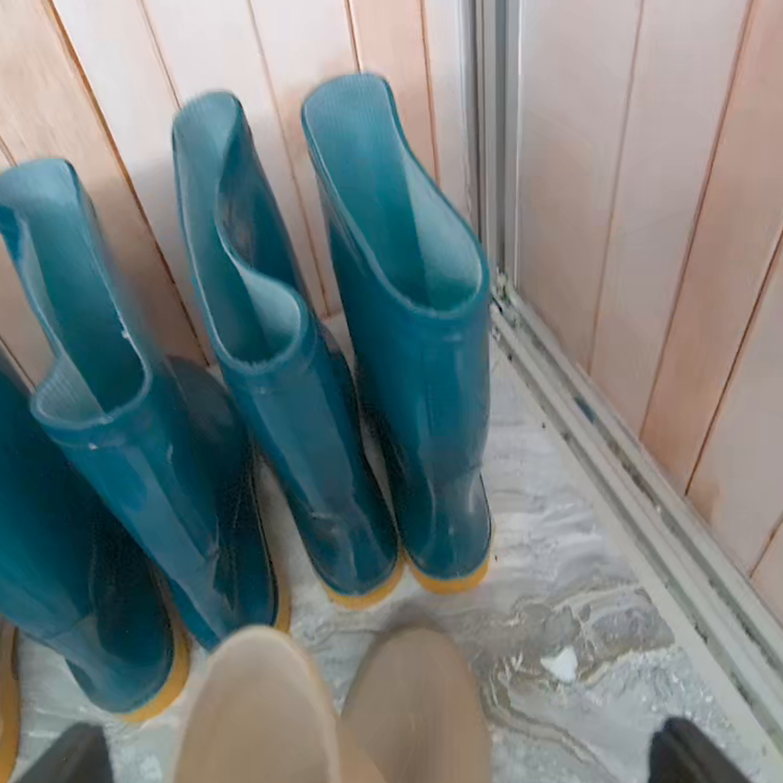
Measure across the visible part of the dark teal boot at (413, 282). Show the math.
Physical span ~ 28.4 cm
Endpoints: (368, 74), (479, 579)
Span in the image = sqrt((479 - 368)**2 + (579 - 74)**2) = 517 px
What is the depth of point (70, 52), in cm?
44.8
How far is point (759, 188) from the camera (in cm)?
36.0
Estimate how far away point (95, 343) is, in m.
0.29
